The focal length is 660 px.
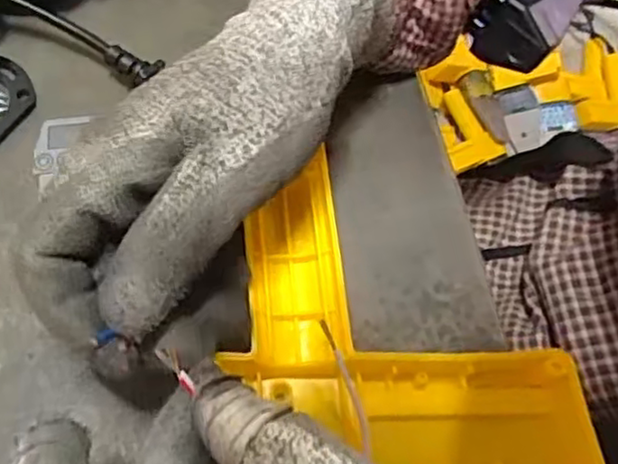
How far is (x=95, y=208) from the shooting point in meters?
0.184

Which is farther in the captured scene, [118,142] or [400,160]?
[400,160]

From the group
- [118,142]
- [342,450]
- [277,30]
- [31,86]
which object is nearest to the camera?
[342,450]

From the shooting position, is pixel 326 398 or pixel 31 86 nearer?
pixel 326 398

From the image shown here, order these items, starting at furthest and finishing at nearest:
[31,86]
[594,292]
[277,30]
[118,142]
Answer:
[594,292]
[31,86]
[277,30]
[118,142]

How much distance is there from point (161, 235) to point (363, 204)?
0.121 metres

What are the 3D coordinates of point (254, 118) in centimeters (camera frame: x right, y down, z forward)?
(-1.7, -3.4, 19.7)

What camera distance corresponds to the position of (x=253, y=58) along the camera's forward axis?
8.03 inches

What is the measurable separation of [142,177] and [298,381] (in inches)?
4.08

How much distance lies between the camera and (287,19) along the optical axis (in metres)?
0.217

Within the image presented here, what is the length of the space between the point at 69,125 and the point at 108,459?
0.146m

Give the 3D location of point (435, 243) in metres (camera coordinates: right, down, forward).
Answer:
(0.049, 0.003, 0.282)

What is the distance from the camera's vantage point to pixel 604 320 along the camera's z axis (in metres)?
0.401

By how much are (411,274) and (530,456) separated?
0.072 metres

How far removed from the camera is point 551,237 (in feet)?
1.454

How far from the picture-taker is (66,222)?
0.598ft

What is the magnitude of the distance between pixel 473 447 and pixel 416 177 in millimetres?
109

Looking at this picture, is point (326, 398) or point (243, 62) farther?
point (326, 398)

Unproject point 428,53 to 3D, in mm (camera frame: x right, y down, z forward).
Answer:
(52, -81, 305)

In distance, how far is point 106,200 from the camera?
0.606 ft

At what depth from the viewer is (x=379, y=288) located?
0.895 ft

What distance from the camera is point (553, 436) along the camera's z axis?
0.244m

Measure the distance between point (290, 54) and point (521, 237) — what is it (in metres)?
0.324
